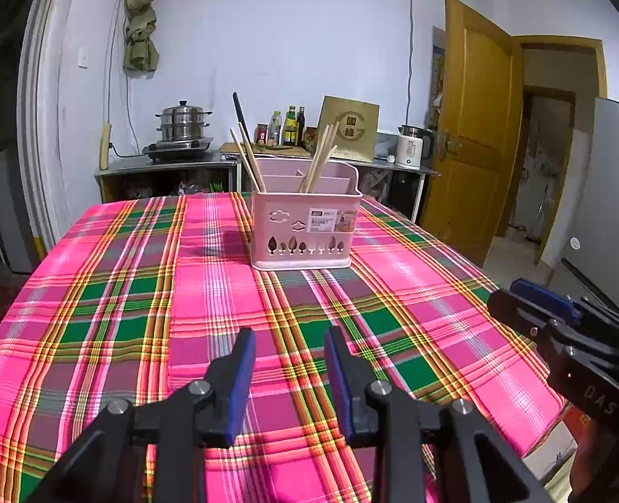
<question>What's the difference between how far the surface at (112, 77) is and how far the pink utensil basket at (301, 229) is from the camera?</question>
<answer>58.9 cm</answer>
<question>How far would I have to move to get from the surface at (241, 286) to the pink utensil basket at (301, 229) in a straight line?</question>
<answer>10.9 cm</answer>
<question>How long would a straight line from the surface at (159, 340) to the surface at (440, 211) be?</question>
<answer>175.7 cm</answer>
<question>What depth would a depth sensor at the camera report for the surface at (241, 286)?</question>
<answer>33.4 cm</answer>
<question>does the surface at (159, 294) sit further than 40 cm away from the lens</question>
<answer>no</answer>
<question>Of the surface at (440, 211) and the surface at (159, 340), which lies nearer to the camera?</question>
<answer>the surface at (159, 340)</answer>
